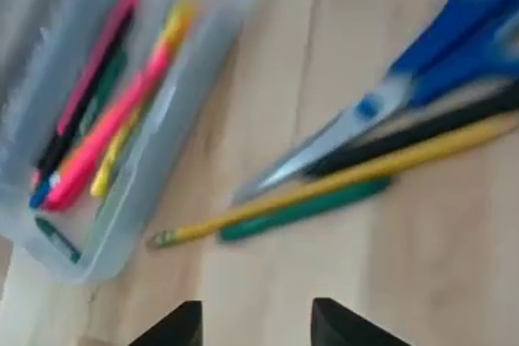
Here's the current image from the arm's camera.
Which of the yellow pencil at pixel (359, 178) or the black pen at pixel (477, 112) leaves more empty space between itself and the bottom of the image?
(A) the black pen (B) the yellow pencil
(A) the black pen
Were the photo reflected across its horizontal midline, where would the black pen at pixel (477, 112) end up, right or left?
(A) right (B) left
(A) right
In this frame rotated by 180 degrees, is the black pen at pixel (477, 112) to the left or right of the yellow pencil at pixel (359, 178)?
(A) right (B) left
(B) left
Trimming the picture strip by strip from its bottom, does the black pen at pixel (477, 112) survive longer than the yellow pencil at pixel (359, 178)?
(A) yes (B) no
(A) yes
